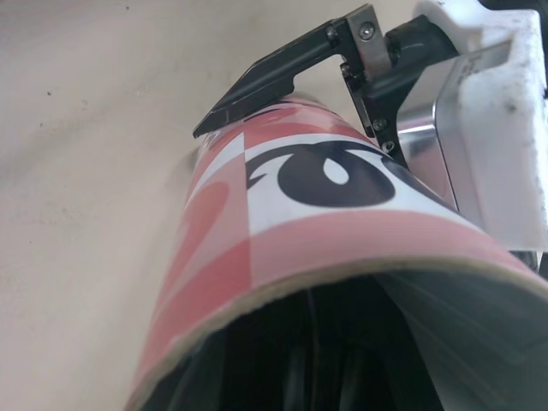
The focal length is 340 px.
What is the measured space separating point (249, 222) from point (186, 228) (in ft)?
0.069

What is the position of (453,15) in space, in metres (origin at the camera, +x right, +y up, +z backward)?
(0.049, 0.052, -0.092)

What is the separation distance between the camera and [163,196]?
0.159m

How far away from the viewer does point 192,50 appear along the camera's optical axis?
0.159 metres

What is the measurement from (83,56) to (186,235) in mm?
114

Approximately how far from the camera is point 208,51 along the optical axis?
0.162 metres

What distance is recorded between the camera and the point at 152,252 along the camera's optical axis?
6.28 inches

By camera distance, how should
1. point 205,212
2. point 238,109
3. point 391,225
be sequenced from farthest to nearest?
1. point 238,109
2. point 205,212
3. point 391,225

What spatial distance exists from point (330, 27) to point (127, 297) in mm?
142

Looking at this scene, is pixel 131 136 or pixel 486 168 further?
pixel 131 136

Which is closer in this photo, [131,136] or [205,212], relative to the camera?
[205,212]

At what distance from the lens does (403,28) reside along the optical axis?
4.20 inches

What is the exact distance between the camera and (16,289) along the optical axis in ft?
0.443

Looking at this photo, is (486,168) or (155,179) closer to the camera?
(486,168)

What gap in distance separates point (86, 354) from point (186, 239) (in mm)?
121

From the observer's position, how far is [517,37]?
0.072 meters

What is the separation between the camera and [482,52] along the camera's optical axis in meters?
0.075

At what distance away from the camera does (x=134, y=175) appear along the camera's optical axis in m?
0.152

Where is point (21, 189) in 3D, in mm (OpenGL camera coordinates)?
(-102, 6, -133)

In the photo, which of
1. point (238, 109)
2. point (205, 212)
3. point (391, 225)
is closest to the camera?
point (391, 225)

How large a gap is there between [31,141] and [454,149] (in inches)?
5.90

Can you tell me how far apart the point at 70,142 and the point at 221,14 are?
0.305 ft

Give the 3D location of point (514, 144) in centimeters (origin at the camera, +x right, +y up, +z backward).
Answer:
(4.7, 1.2, -6.6)
